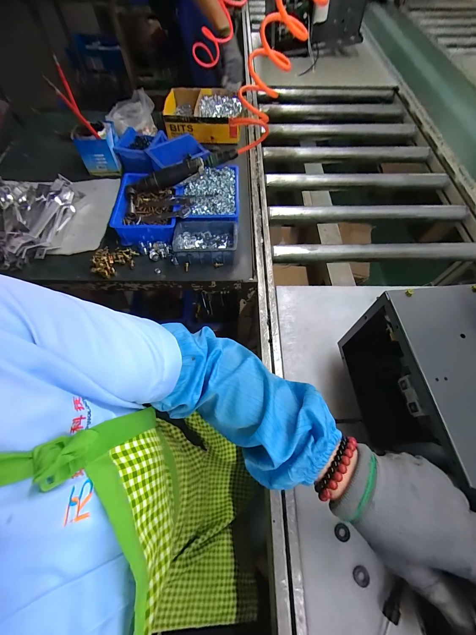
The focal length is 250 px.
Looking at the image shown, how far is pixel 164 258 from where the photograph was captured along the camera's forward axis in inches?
24.25

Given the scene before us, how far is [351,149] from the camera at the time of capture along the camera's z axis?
90.2 cm

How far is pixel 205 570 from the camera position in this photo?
48.2 cm

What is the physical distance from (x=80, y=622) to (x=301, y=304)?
527 millimetres

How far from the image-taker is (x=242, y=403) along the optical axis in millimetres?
276

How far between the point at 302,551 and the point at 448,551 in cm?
25.2

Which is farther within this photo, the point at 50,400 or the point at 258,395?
the point at 258,395

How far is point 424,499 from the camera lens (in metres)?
0.215

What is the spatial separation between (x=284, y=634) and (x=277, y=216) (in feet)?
2.723

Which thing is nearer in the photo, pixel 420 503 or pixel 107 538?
pixel 107 538

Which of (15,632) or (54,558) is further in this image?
(54,558)

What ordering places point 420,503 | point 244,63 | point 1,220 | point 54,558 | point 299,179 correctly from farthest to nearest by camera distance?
point 244,63, point 299,179, point 1,220, point 420,503, point 54,558

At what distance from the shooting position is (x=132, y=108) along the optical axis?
86.6 cm

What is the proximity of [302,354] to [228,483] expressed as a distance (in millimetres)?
356

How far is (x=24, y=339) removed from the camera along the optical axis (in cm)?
16.5

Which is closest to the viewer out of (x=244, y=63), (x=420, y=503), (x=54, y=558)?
(x=54, y=558)

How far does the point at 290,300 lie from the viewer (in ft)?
1.887

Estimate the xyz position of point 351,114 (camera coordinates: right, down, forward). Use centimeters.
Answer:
(44.1, -78.9, 99.0)

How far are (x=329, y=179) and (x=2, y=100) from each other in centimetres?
193.0

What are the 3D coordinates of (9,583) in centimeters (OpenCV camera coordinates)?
(-12.3, 14.3, 13.7)

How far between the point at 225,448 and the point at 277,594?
0.256 m

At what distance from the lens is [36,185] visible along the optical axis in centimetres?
69.5

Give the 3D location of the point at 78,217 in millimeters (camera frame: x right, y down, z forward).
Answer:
(-419, -263, 671)
